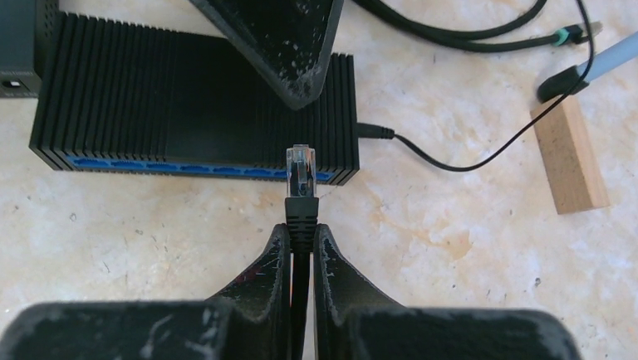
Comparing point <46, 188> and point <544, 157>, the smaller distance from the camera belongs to point <46, 188>.
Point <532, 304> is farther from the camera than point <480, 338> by 18.0 centimetres.
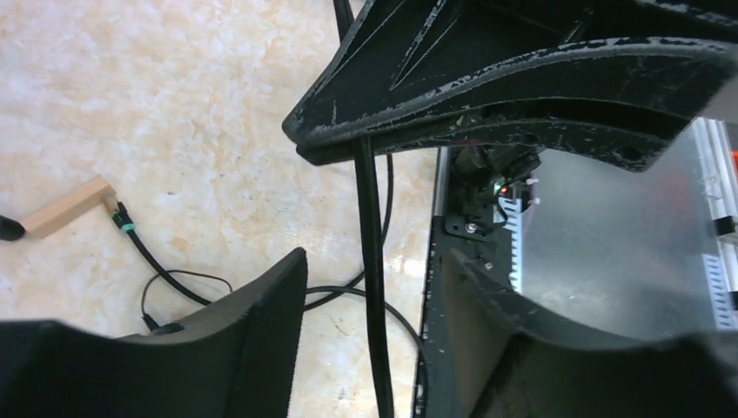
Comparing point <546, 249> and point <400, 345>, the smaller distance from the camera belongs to point <400, 345>.
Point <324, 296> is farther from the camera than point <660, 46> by 32.8 centimetres.
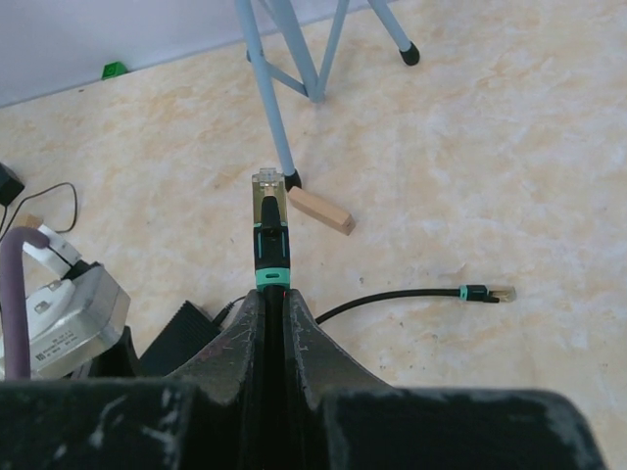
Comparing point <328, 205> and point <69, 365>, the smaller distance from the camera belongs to point <69, 365>.
